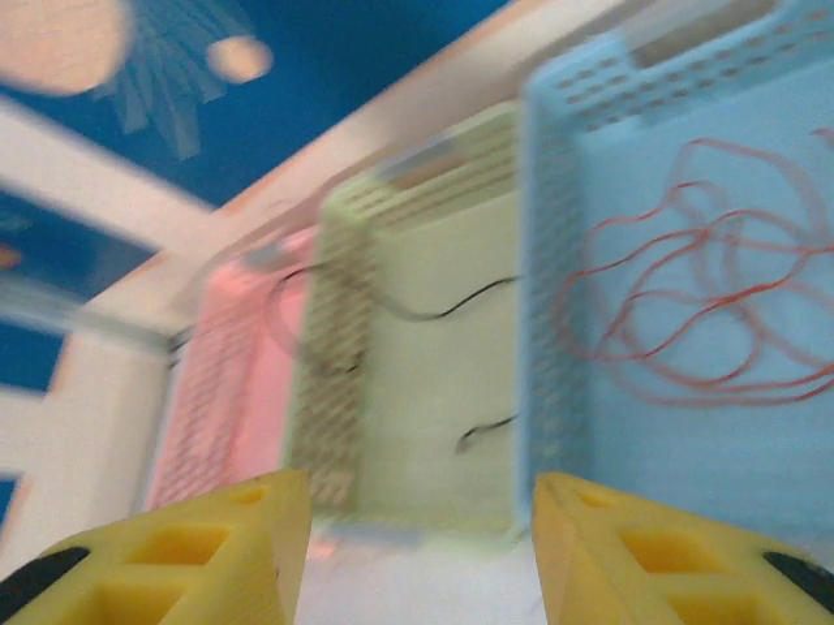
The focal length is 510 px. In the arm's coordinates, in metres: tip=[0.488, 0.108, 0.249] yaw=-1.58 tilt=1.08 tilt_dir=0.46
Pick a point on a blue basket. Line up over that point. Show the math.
Blue basket: pixel (609, 120)
Where the gripper would land: (721, 533)
Gap right in the picture: about -0.009 m
Gap up in the picture: about 0.274 m
Picture right, in the arm's axes = (cos(yaw), sin(yaw)) = (cos(-1.58), sin(-1.58)) = (-0.009, -1.000)
Picture up, in the arm's axes = (-sin(yaw), cos(yaw)) = (1.000, -0.009)
Move = gap right * picture right + gap up * picture up = -0.009 * (-0.009, -1.000) + 0.274 * (1.000, -0.009) = (0.274, 0.007) m
New position = tip + move = (0.488, 0.108) + (0.274, 0.007) = (0.762, 0.115) m
Distance to move = sqrt(0.274^2 + 0.007^2) = 0.274 m
Lined up before the move (within 0.02 m)? 0.274 >= 0.02, so no
